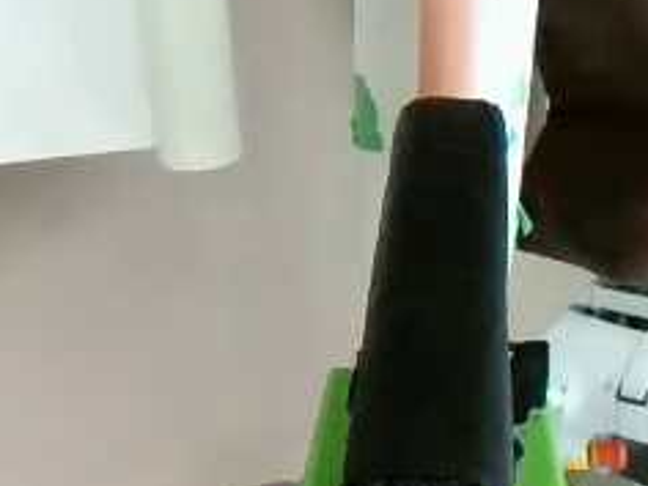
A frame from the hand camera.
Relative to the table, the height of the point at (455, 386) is 23 cm.
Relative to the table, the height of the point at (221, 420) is 0 cm.
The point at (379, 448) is 23 cm above the table.
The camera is 29 cm above the table.
